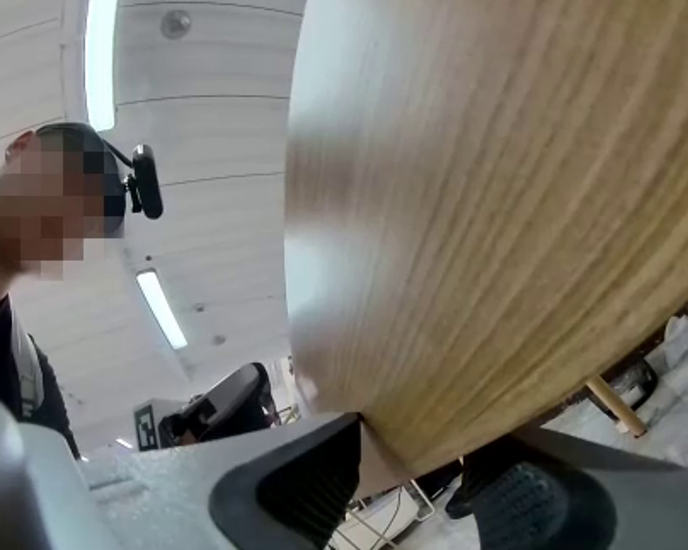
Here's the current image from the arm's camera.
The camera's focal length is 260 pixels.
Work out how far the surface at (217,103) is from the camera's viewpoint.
189.6 centimetres
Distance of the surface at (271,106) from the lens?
209.8 centimetres
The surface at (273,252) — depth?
316.3 centimetres
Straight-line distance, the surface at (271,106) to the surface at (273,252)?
160.2 centimetres
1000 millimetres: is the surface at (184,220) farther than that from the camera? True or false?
true
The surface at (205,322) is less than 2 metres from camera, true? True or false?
false
